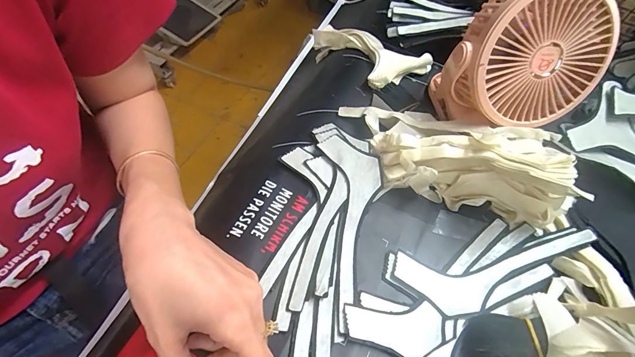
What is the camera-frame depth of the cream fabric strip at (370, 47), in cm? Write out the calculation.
Edge pixels: (312, 31), (429, 71)
Physical span across the line of sight: about 17.5 cm
Apparent span = sqrt((429 - 312)^2 + (71 - 31)^2) = 124 px
Focal length: about 330 px
Depth = focal length * physical span / apparent span = 330 * 17.5 / 124 = 46.6 cm
